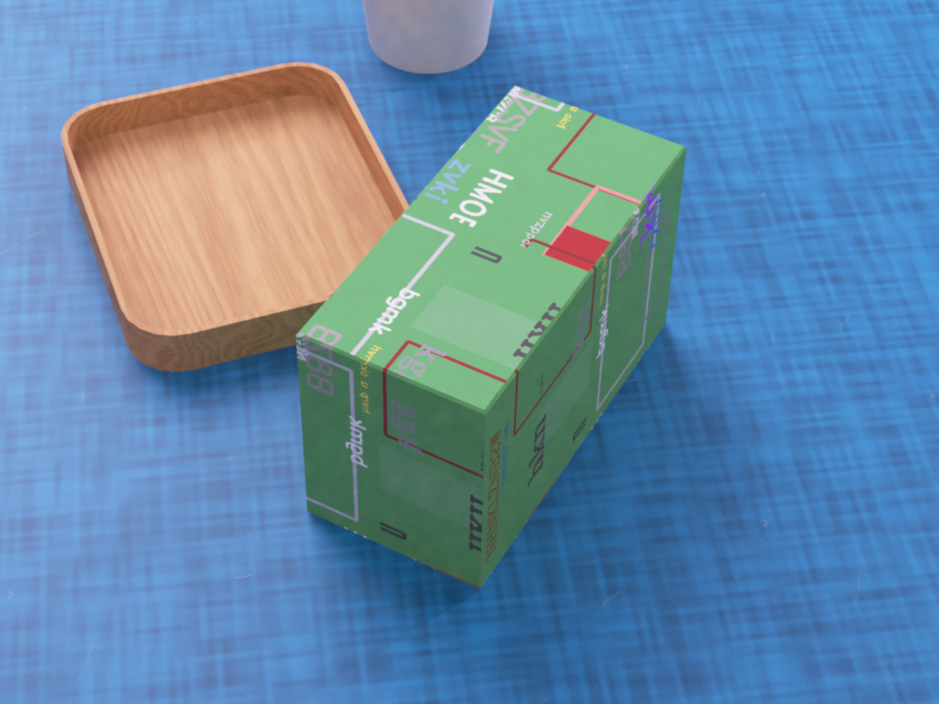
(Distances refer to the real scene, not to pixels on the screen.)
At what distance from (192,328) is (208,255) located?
0.05m

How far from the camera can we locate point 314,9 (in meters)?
0.79

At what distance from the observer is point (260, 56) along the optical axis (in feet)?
2.53

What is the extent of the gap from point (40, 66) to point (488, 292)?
272 millimetres

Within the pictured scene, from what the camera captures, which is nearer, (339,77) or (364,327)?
(364,327)

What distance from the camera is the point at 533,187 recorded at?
0.60 m

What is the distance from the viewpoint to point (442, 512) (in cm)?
58.0

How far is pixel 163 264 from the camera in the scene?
2.252 ft

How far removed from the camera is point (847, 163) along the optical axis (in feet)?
2.41

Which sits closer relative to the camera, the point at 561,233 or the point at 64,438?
the point at 561,233

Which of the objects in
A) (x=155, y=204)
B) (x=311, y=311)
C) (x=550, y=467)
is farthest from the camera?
(x=155, y=204)

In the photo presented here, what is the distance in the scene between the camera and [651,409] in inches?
25.50

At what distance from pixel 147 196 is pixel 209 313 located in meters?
0.06

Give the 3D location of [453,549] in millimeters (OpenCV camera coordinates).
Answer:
(-5, 57, 589)

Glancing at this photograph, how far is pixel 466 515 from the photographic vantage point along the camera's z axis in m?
0.57

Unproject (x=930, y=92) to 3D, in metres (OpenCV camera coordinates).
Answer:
(0.174, -0.098, 0.764)

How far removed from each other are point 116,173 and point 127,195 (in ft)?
0.04
